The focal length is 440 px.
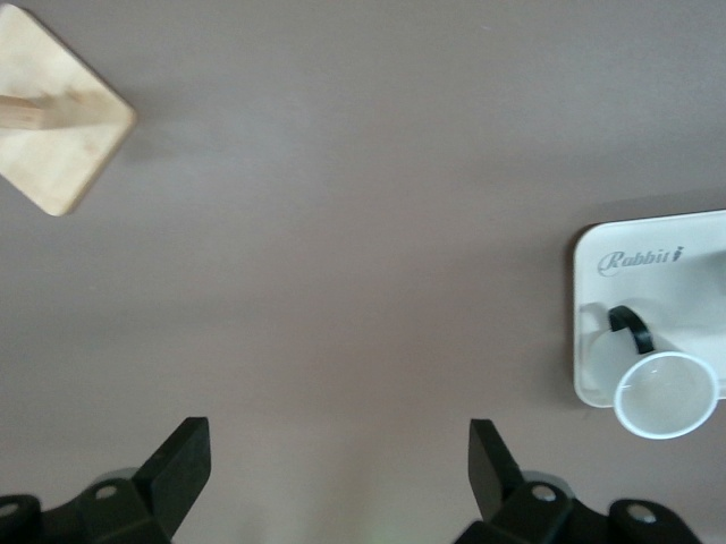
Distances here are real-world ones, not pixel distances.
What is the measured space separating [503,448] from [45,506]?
2.517ft

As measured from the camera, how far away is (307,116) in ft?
1.522

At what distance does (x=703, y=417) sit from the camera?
16.89 inches

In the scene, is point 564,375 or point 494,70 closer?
point 494,70

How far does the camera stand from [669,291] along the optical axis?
0.483 meters

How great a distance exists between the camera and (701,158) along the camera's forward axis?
0.446m

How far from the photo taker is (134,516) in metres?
0.095

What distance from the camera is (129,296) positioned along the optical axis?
535 mm

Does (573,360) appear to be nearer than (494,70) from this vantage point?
No

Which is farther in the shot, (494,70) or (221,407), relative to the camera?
(221,407)

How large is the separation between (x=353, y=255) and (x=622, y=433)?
0.397 metres

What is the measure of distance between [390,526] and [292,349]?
28.8 cm

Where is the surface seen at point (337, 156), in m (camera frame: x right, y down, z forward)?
(-0.031, -0.129, 0.473)

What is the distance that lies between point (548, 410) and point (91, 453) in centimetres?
61.3

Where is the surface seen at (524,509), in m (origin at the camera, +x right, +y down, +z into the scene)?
(0.036, 0.053, 0.100)

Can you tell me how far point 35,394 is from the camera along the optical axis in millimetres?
584

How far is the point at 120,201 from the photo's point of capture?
50.4 cm

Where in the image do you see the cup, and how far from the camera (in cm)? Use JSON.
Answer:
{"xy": [663, 391], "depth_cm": 48.3}
